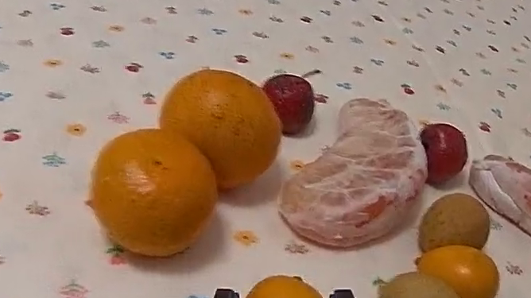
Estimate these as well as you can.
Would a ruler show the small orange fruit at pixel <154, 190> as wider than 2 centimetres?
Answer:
yes
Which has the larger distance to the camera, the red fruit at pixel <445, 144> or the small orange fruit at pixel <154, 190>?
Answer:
the red fruit
